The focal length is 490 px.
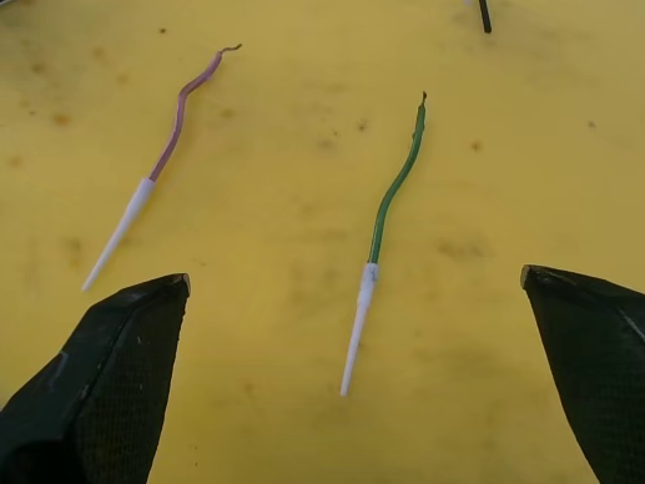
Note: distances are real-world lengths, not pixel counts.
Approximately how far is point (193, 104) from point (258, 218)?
0.06 metres

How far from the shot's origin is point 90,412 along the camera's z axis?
0.200 feet

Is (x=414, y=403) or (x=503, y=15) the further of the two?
(x=503, y=15)

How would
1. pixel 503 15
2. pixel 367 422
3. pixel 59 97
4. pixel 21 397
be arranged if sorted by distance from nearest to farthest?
pixel 21 397
pixel 367 422
pixel 59 97
pixel 503 15

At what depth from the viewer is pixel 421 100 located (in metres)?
0.21

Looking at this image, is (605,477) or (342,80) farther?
(342,80)

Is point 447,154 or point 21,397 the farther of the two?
point 447,154

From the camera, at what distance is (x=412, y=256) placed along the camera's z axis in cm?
17.5

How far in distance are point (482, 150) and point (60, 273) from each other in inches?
6.55

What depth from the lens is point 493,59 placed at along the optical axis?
230mm

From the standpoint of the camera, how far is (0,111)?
0.19 metres

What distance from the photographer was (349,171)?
19.0 centimetres

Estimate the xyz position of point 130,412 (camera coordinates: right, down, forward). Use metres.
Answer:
(-0.029, 0.025, 0.072)

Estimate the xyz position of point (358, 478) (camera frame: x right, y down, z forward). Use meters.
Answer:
(0.010, 0.068, 0.140)

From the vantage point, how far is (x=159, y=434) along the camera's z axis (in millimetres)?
86

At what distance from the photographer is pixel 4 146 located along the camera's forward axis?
0.18 meters

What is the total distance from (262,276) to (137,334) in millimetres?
90

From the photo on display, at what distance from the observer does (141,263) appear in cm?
16.3

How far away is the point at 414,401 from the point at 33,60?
200 millimetres

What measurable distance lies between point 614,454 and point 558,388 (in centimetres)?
2.0

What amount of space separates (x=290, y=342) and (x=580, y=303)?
93 millimetres

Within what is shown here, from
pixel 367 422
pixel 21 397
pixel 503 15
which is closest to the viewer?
pixel 21 397

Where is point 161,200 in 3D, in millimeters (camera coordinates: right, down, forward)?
(-57, -15, 173)
